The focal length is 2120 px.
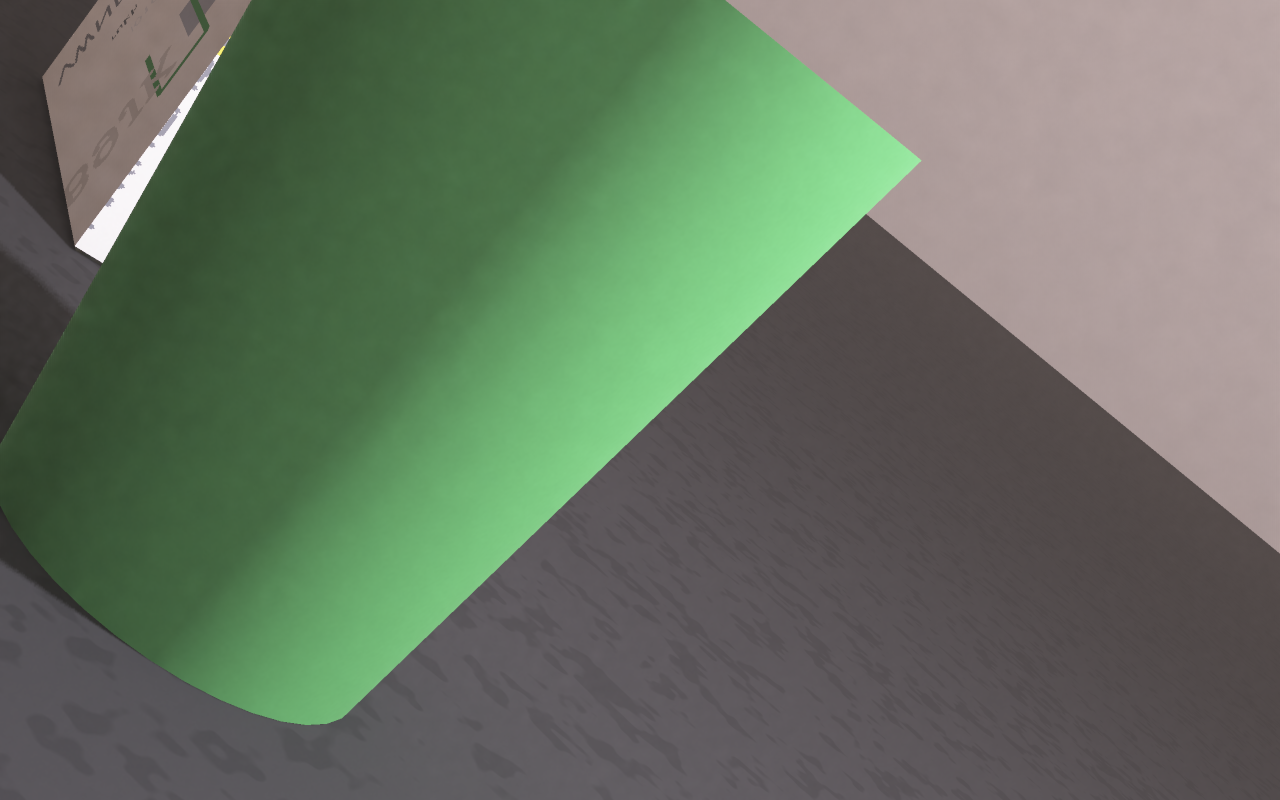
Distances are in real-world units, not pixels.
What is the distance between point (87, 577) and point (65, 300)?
0.098m

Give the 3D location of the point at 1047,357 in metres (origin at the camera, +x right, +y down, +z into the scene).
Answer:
(0.564, -0.059, 2.934)

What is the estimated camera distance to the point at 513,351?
23.4 centimetres

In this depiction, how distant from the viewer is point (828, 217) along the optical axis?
243 mm

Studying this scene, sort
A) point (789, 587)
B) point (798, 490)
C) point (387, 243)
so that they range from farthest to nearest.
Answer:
point (798, 490) → point (789, 587) → point (387, 243)

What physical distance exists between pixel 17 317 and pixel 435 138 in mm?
112

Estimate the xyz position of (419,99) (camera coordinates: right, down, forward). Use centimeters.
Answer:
(-2.3, -3.2, 22.6)

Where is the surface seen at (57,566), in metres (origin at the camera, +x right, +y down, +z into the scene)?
(-0.068, 0.019, 0.247)

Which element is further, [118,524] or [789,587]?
[789,587]

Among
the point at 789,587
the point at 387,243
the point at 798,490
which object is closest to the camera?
the point at 387,243

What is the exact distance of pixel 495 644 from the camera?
335mm

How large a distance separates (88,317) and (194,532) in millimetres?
31

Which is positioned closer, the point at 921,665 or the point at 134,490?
the point at 134,490

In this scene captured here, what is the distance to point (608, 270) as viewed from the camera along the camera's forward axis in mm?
232

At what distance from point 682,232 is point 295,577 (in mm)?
60

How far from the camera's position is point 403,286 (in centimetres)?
23.0

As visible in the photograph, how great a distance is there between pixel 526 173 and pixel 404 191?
1.4 centimetres

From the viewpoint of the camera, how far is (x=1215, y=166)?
287.6cm

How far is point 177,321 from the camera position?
0.785ft

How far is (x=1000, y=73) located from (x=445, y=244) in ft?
9.149

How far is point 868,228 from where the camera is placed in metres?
2.624

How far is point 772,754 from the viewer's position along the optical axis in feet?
1.278
